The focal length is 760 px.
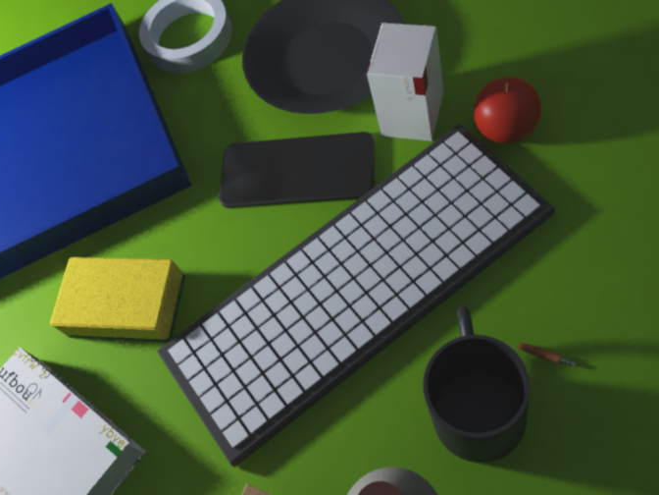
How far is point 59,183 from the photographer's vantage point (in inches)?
32.21

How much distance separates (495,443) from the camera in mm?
551

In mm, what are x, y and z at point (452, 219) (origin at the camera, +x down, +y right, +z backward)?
(-25, 111, -688)

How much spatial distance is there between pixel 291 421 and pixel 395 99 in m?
0.305

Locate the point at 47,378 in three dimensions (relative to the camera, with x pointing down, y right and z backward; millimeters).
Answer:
(115, -248, -676)

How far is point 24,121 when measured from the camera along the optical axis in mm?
870

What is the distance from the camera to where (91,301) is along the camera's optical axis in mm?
705

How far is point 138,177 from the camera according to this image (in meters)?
0.800

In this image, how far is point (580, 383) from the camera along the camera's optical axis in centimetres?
61.6

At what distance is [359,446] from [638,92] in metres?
0.427

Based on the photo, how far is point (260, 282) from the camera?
27.49 inches

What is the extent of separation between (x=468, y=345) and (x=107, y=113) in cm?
49.9

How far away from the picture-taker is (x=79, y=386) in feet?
2.317

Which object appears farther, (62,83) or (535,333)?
(62,83)

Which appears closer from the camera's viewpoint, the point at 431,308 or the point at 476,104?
the point at 431,308

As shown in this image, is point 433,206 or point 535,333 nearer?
point 535,333

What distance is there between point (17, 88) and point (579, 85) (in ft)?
2.061

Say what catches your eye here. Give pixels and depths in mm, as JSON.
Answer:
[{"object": "plug", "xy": [543, 354], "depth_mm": 625}, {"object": "mug", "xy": [477, 395], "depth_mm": 624}, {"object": "sponge", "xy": [119, 299], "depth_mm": 700}]
